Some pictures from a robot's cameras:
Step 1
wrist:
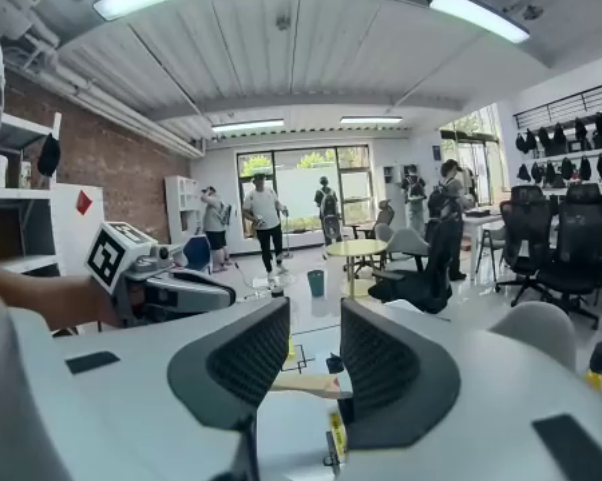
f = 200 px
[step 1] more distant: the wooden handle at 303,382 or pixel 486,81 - pixel 486,81
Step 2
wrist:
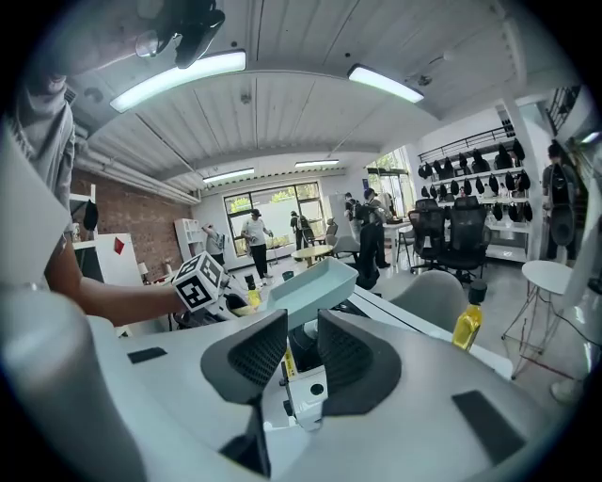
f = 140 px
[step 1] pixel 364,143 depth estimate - 4.2 m
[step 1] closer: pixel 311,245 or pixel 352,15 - pixel 352,15
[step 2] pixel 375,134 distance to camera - 2.7 m
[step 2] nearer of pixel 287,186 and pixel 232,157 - pixel 232,157
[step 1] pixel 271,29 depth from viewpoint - 1.3 m
